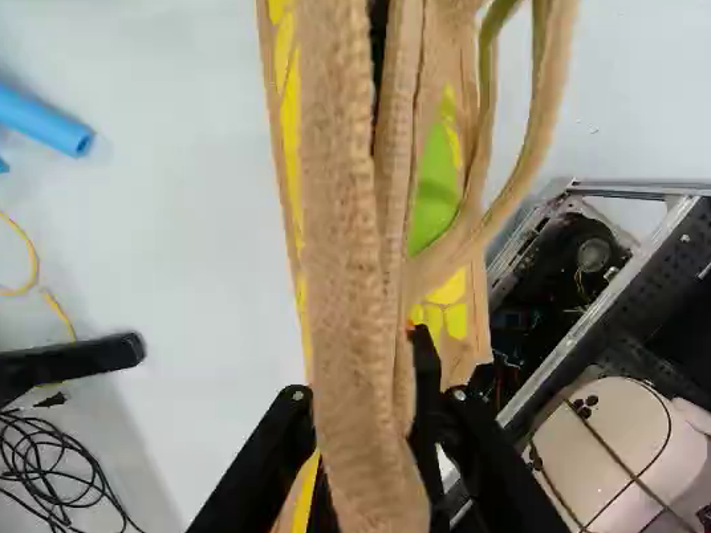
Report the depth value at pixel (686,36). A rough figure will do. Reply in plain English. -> It's about 514 millimetres away.
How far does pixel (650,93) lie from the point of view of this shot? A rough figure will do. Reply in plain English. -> Its depth is about 541 millimetres.
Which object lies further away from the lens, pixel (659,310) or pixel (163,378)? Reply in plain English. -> Probably pixel (163,378).
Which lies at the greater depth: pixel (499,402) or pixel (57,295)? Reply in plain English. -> Pixel (57,295) is the more distant one.
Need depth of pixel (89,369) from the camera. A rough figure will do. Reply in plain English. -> Maybe 649 millimetres.
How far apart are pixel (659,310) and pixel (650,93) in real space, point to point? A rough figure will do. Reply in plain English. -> About 502 millimetres.
